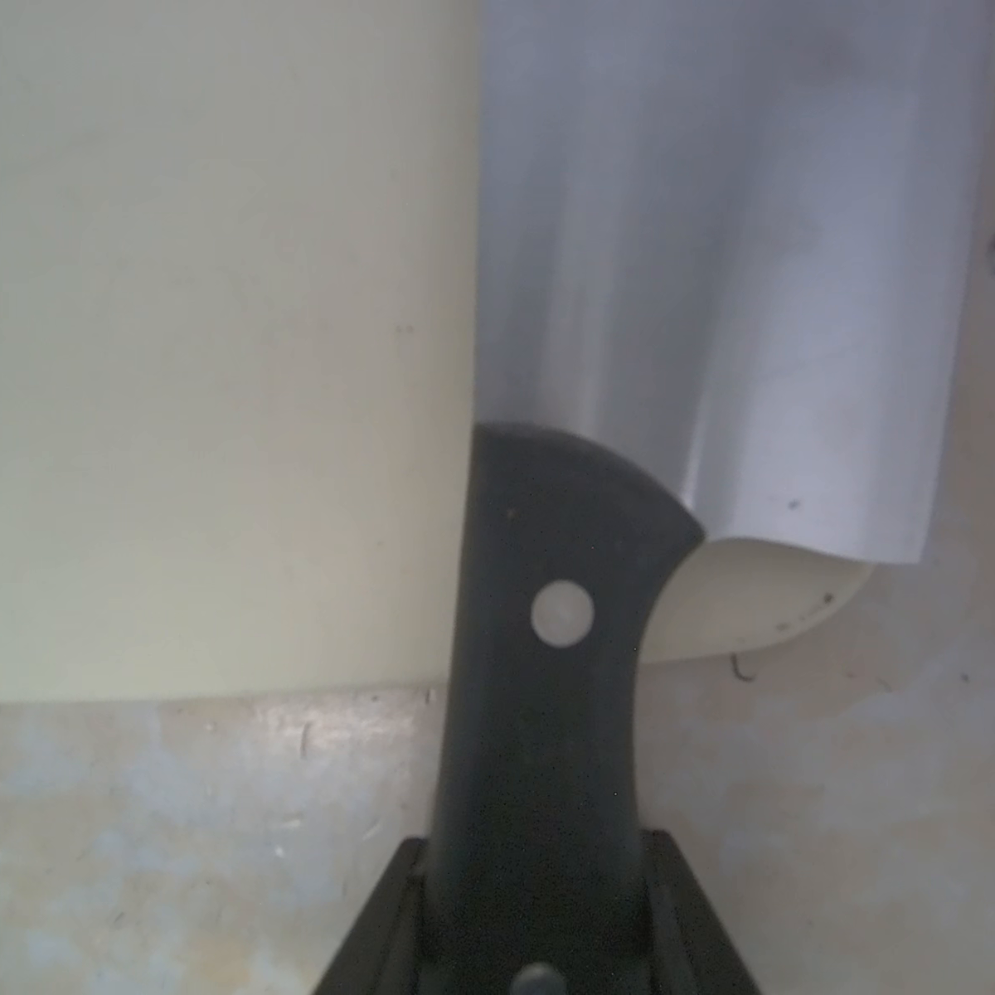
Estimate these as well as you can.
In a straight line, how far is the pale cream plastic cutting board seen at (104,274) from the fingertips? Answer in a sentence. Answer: Measured at the fingertips, my distance to the pale cream plastic cutting board seen at (104,274) is 10.7 centimeters.
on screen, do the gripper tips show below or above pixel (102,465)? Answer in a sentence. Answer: In the picture, the gripper tips are below pixel (102,465).
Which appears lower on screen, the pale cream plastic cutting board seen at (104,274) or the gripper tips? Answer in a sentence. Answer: In the image, the gripper tips appear lower than the pale cream plastic cutting board seen at (104,274).
